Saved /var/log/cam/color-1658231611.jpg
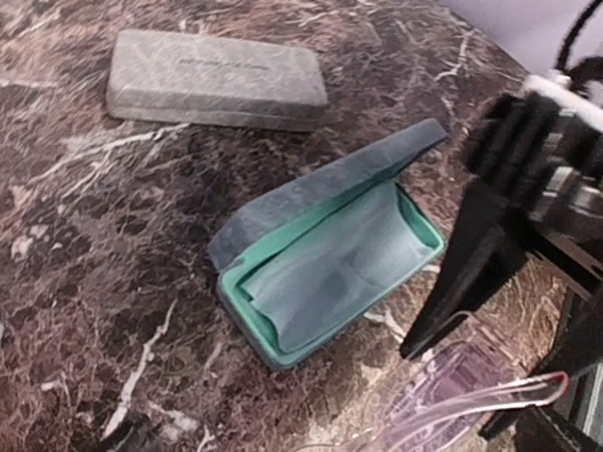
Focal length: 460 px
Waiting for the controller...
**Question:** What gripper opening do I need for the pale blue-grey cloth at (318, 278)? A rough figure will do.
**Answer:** 6 centimeters

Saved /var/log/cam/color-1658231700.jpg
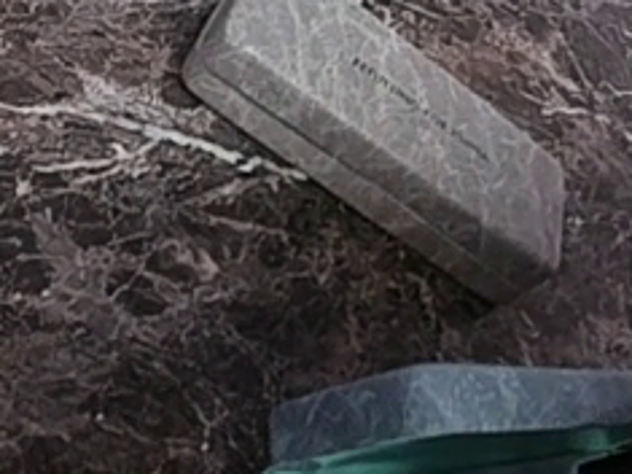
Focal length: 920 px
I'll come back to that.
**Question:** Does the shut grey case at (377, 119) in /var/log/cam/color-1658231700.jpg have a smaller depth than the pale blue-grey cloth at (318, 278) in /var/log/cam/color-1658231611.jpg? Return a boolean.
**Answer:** false

